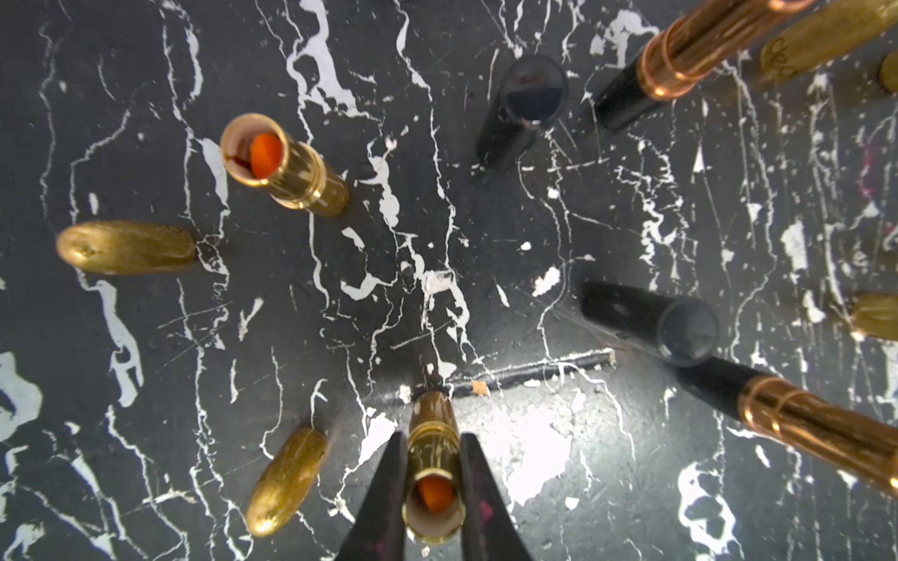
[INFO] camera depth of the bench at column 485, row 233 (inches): 5
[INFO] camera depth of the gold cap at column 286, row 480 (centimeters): 11
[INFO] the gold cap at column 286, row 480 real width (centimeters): 2
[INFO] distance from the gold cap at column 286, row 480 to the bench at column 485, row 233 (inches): 5
